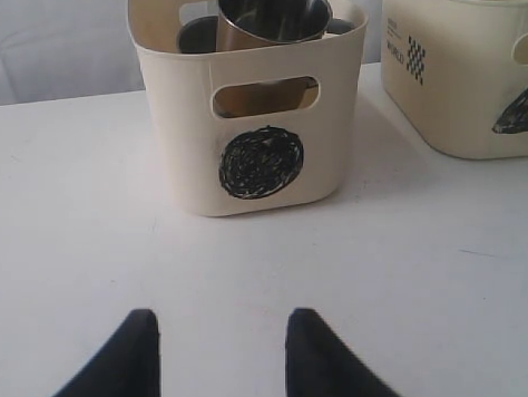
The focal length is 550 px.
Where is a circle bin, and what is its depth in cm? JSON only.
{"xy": [184, 126], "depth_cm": 44.4}
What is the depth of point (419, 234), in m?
0.461
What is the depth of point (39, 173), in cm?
60.2
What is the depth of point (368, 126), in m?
0.634
